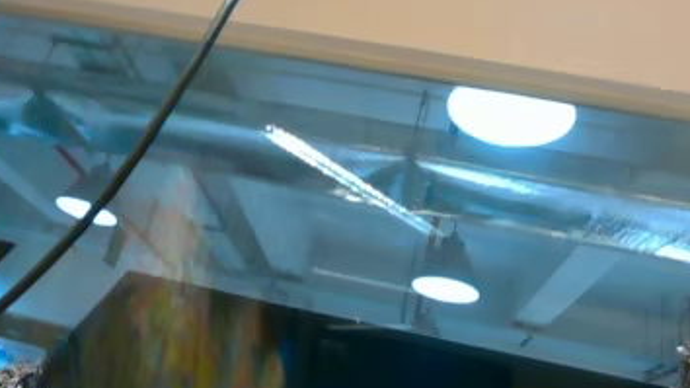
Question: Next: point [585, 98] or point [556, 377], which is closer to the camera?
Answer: point [585, 98]

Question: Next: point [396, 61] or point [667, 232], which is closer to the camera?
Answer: point [396, 61]

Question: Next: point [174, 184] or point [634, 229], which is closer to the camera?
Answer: point [634, 229]

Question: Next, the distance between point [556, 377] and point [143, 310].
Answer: 4.0 feet

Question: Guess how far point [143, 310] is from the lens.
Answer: 6.3 feet

